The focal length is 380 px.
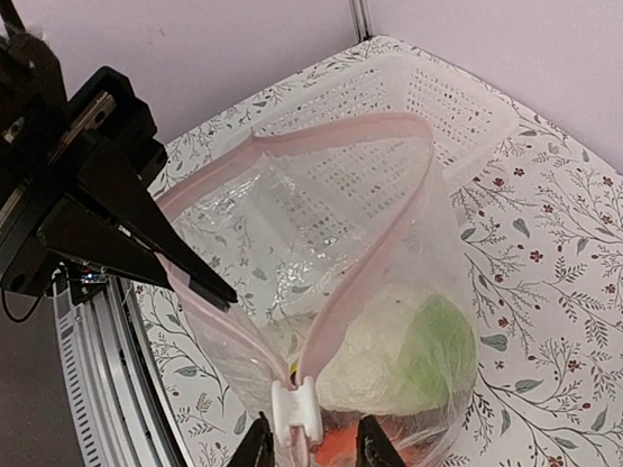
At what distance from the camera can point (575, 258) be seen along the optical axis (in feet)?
1.300

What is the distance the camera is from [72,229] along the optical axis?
0.120 meters

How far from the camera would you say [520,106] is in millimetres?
573

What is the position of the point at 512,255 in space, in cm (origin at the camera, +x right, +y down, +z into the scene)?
(24.6, 2.6, 42.4)

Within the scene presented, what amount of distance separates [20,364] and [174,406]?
0.340 meters

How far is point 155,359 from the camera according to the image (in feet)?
1.480

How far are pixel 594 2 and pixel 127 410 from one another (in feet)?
2.657

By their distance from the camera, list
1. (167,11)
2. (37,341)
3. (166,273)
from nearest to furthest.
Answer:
(166,273) → (37,341) → (167,11)

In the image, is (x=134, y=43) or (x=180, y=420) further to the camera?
(x=134, y=43)

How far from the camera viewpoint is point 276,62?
2.637ft

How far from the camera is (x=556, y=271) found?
15.54 inches

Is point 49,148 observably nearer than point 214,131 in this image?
Yes

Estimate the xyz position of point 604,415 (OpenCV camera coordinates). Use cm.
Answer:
(30.6, 18.9, 28.5)

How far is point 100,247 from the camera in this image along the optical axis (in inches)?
4.94

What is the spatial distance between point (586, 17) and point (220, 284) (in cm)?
56.5

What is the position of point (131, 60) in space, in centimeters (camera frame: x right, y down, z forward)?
(-34.5, -33.5, 63.1)

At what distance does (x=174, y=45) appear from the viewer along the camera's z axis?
0.661 metres

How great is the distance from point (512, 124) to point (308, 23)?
0.561 m

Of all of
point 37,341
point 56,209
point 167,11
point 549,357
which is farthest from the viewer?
point 167,11

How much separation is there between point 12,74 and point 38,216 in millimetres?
68

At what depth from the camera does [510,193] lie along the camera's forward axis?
18.70 inches

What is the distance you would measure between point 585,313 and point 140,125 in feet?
1.510
